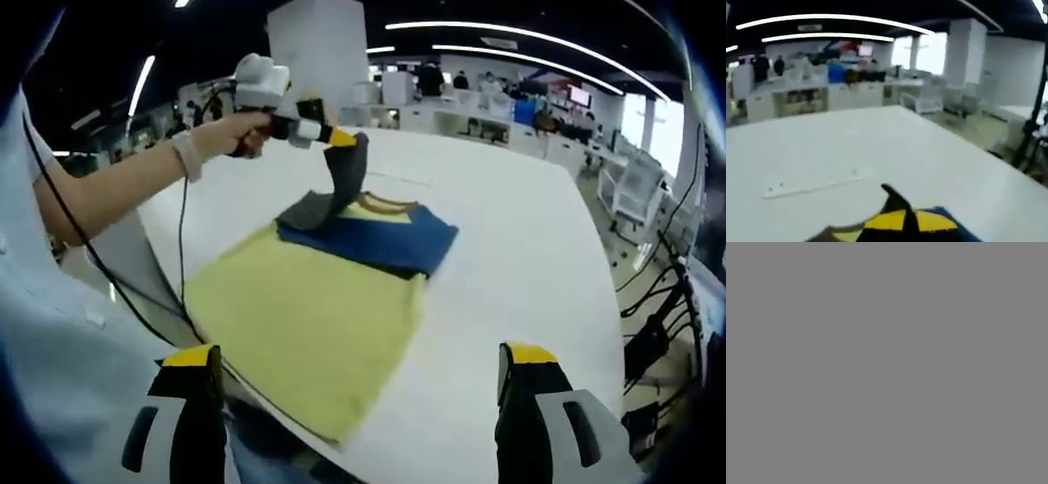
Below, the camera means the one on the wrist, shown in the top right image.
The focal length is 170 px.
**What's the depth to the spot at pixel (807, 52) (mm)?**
Depth: 5419mm.

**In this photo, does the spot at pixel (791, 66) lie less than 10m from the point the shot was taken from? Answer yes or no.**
yes

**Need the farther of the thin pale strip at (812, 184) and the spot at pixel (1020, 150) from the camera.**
The spot at pixel (1020, 150) is farther.

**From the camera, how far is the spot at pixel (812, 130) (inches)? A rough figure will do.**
Somewhere near 26in.

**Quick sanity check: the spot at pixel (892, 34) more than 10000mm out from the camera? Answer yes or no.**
no

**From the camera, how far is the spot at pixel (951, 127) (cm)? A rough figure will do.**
Depth: 307cm.

